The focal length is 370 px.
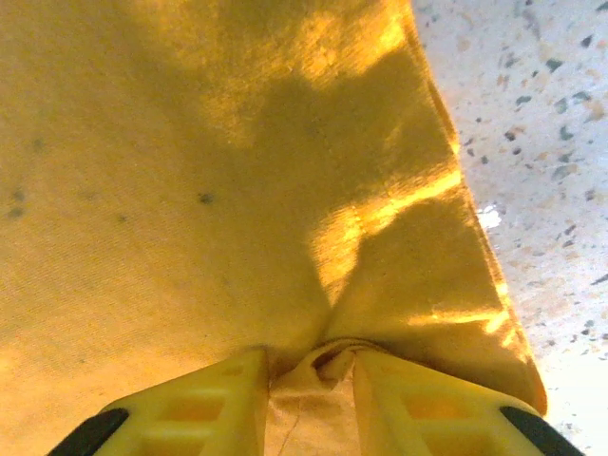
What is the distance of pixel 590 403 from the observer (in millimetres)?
100

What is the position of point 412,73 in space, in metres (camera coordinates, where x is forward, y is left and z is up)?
(0.068, -0.020, 0.029)

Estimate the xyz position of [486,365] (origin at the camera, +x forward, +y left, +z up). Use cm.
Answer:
(8.7, -4.3, -3.2)

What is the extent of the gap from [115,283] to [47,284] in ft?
0.061

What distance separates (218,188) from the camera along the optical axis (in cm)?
7.9

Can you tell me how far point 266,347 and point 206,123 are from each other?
56 mm

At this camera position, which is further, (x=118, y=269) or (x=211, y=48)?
(x=118, y=269)

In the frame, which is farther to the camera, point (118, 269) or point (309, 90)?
point (118, 269)

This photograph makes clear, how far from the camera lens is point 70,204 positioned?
0.275ft

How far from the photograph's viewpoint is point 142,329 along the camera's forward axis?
0.098 metres

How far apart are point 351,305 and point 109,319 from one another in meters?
0.063

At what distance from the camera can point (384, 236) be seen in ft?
0.263

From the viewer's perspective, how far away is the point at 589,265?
8.3cm

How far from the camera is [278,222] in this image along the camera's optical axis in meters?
0.081

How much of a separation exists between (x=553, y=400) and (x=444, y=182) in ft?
0.240

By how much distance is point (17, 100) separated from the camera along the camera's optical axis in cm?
7.4

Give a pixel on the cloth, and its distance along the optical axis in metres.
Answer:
(190, 170), 0.078 metres
